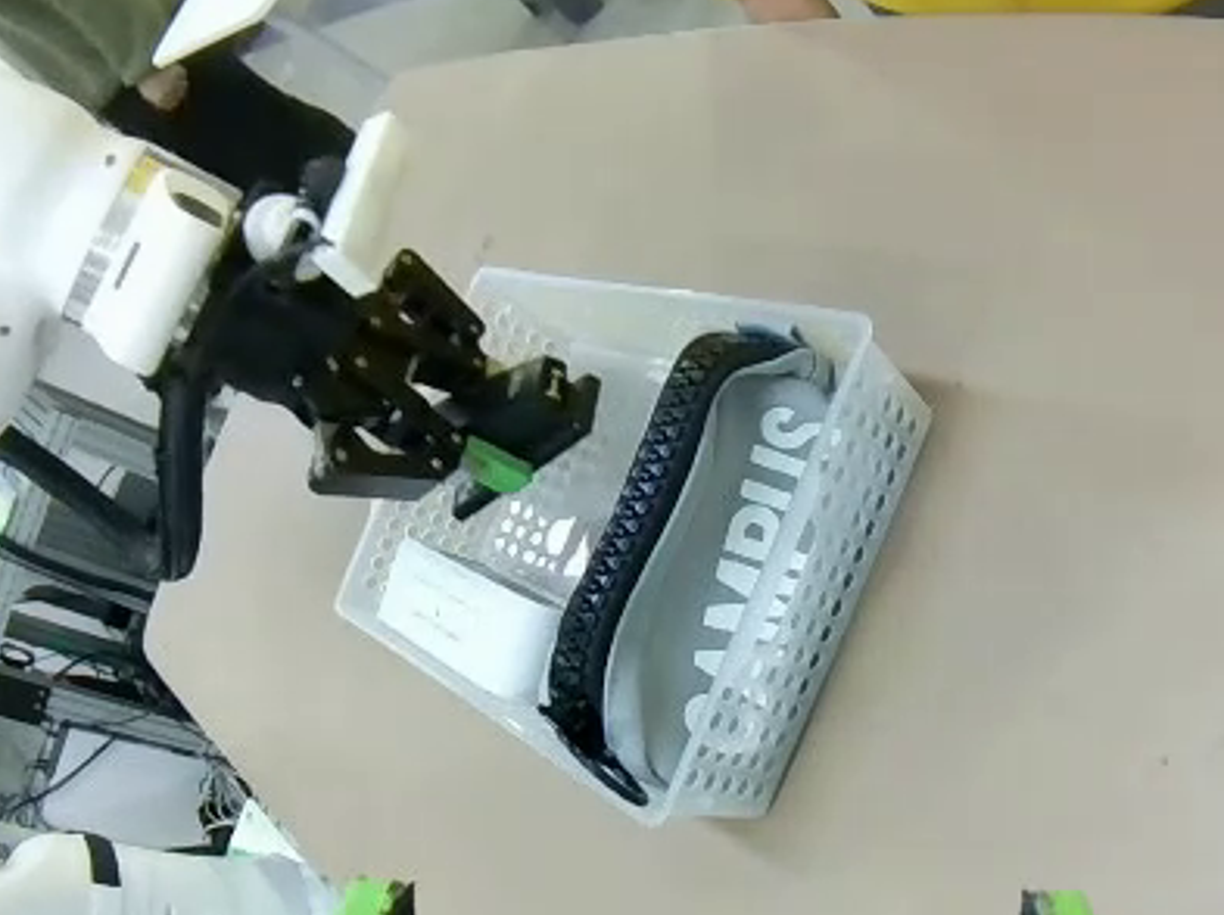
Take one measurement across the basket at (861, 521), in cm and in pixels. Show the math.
True size ≈ 21.4 cm
Edge pixels: (535, 745), (724, 297)
Size in the image = √((724 - 535)² + (745 - 297)²) = 486 px
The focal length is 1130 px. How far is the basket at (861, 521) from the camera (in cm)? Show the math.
Depth = focal length × true size / size in the image = 1130 × 21.4 / 486 = 49.8 cm
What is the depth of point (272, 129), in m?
2.032
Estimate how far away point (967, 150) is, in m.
0.505
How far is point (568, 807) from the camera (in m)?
0.558
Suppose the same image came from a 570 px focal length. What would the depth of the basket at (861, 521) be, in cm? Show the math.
Depth = focal length × true size / size in the image = 570 × 21.4 / 486 = 25.1 cm
